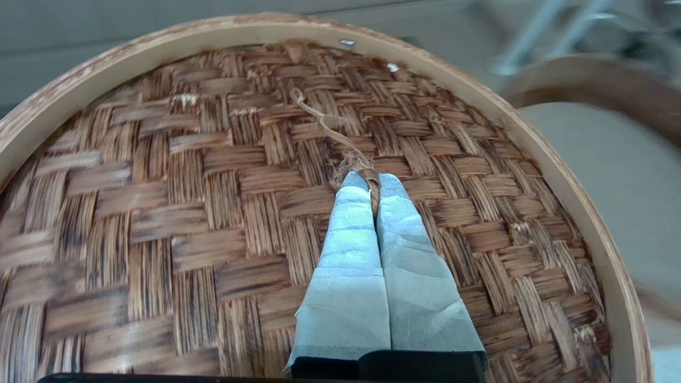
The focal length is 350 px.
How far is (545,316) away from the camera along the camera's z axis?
0.131m

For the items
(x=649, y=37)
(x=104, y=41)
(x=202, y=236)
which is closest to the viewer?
(x=202, y=236)

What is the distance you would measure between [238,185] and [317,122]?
49 mm

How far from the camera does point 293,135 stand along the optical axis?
6.20 inches

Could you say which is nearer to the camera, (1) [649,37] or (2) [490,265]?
(2) [490,265]

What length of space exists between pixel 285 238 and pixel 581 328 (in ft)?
0.398

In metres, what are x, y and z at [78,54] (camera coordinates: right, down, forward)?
(-0.405, -0.220, 0.534)

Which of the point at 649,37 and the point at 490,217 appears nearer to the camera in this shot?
the point at 490,217

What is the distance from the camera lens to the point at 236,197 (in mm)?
140

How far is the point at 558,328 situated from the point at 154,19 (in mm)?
644

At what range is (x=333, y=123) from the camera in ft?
0.543

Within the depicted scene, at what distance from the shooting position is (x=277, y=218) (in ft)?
0.449

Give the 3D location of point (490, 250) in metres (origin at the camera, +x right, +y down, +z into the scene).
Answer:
(0.061, 0.022, 0.142)

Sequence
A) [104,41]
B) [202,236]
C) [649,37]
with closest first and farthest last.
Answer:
[202,236] → [104,41] → [649,37]

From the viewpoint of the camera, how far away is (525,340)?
130 millimetres

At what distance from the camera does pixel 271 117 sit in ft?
0.534

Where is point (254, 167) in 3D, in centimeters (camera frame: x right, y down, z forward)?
(-3.6, -1.2, 14.6)

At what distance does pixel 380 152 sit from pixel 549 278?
3.44 inches

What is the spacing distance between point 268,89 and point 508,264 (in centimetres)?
13.6

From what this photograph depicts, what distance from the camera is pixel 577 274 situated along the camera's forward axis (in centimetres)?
14.4

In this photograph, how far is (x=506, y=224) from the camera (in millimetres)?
151

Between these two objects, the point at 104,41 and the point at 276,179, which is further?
the point at 104,41
